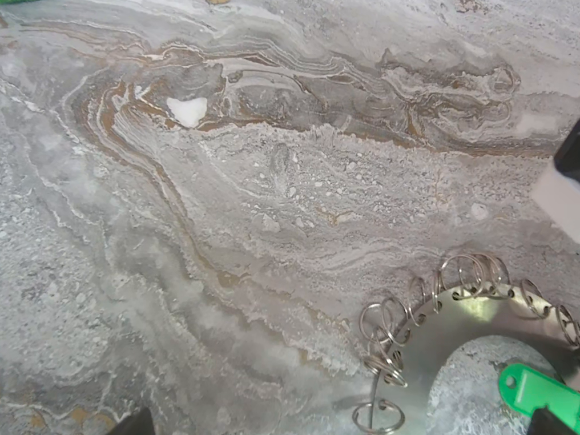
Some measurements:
1. How far is the point at <324, 289> from where the picture was taken?
About 7.8 inches
2. I'd like to know which is nearer the camera: the point at <151, 110> or the point at <1, 274>.
The point at <1, 274>
3. From this vantage point, how far off is the point at <438, 128>?
About 9.2 inches
4. How long would a straight line from the point at <506, 93> to the point at <438, 128> be?
About 2.5 inches
5. What is the distance between the camera and the point at <472, 92>?
About 9.7 inches
